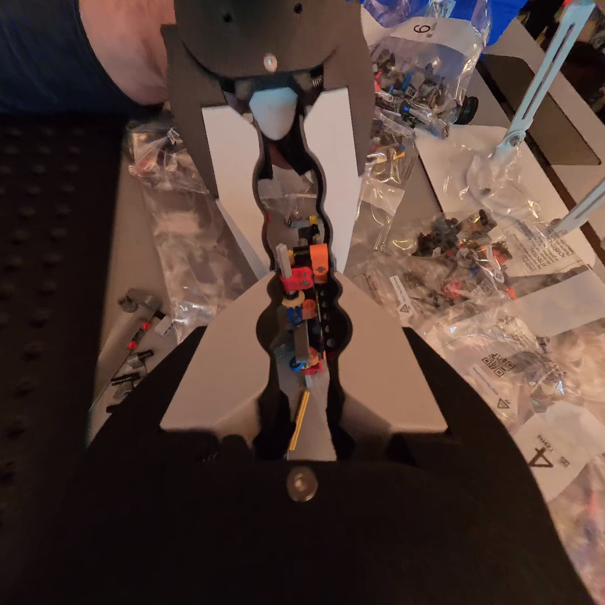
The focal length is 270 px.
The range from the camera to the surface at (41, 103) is 221 millimetres.
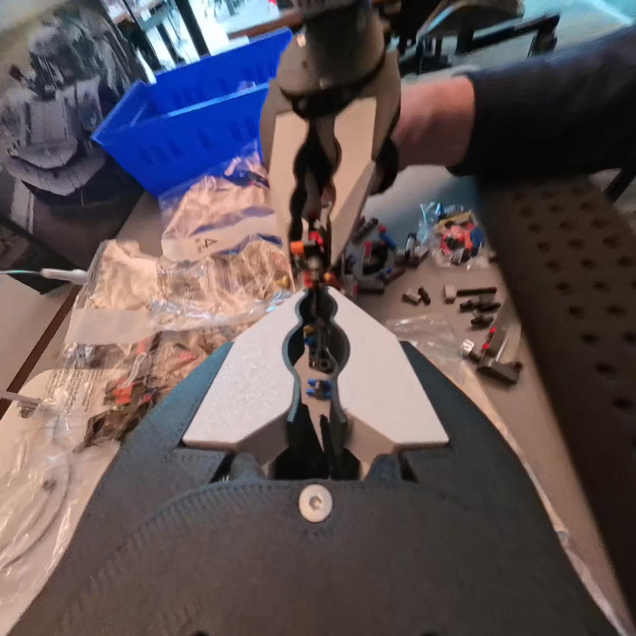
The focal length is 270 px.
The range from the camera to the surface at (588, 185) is 245 millimetres.
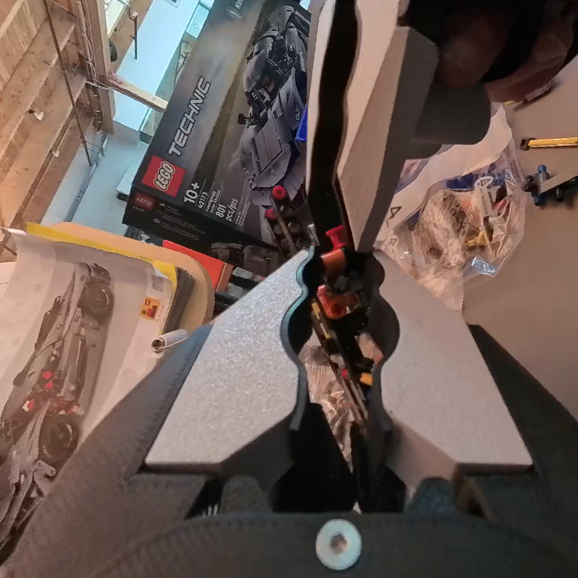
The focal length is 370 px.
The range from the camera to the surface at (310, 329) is 112 millimetres.
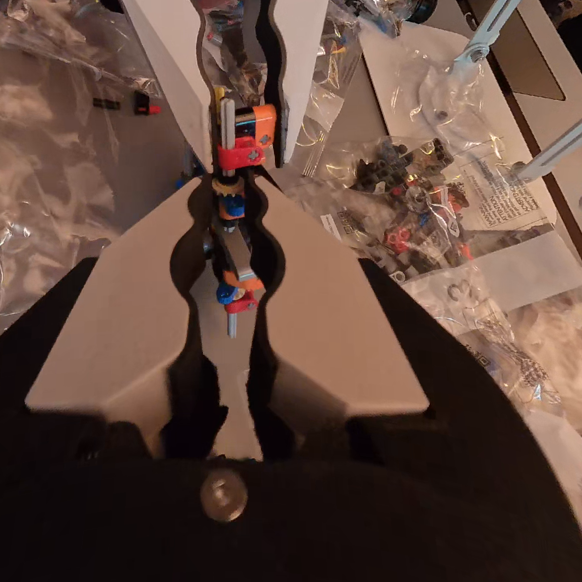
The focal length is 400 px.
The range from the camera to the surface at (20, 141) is 187 millimetres.
